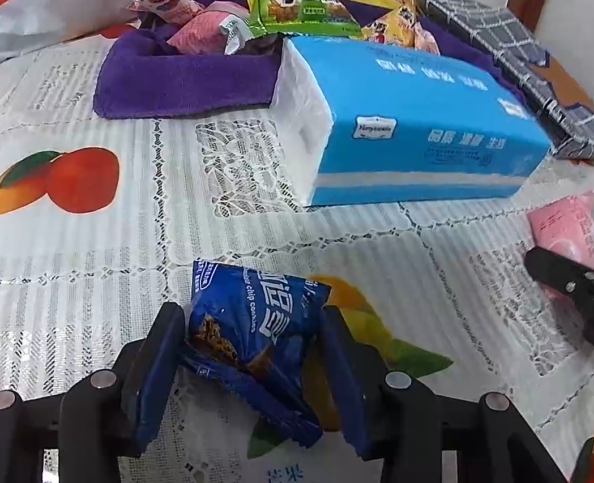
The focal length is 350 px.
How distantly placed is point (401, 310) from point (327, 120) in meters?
0.084

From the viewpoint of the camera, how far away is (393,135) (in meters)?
0.138

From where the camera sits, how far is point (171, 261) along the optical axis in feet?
0.449

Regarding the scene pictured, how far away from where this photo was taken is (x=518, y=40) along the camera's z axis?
40.7 cm

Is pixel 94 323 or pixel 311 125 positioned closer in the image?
pixel 94 323

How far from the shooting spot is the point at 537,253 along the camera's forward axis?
0.167 metres

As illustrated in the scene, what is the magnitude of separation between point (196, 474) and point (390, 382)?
6.6cm

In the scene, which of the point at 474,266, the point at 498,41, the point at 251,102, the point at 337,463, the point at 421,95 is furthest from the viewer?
the point at 498,41

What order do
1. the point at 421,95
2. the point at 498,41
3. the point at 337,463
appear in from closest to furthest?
1. the point at 337,463
2. the point at 421,95
3. the point at 498,41

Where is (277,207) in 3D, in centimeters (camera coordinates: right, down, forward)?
(-0.9, -1.6, 16.6)

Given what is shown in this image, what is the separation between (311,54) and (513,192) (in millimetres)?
162

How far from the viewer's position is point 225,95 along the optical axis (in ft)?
0.634

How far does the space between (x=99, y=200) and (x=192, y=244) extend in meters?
0.054

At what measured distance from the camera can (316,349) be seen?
0.117 metres

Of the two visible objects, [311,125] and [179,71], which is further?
[179,71]

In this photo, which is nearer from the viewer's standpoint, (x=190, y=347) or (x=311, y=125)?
(x=190, y=347)

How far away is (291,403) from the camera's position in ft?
0.334

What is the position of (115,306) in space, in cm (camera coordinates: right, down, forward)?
(-6.9, 2.6, 11.9)

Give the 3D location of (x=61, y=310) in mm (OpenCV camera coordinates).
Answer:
(-91, 28, 112)

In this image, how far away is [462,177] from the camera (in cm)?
17.5

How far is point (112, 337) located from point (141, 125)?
13.3cm

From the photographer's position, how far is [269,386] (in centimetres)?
10.3
